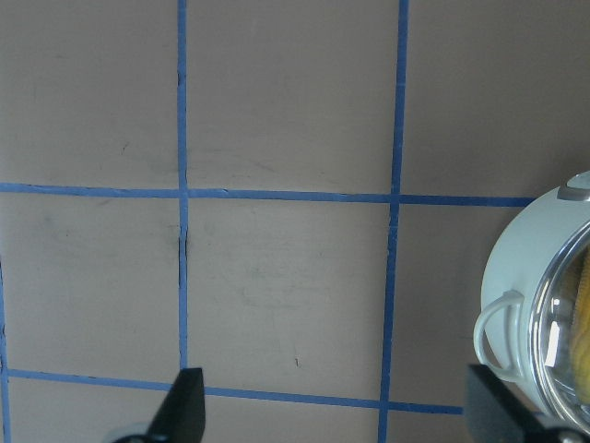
Q: Checking alignment with the pot @ <533, 320>: does the arm go left or right?
A: Right.
Q: 3.5 in forward along the gripper axis — would that still leave it short of the pot @ <533, 320>? Write 1 for yes and 0 for no.
A: 1
